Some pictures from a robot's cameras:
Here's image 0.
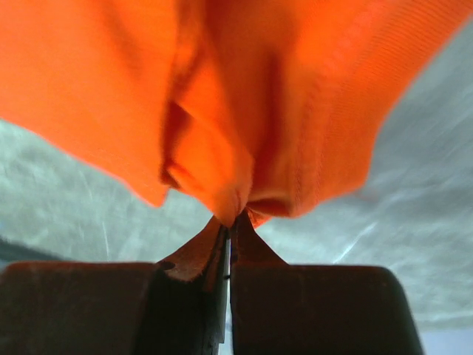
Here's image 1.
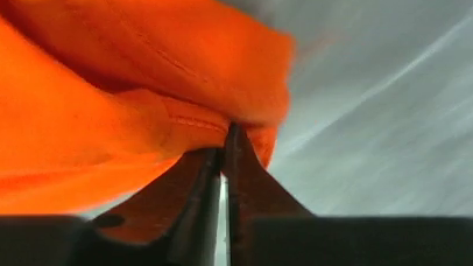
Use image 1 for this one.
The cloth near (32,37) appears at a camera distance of 0.118 m.
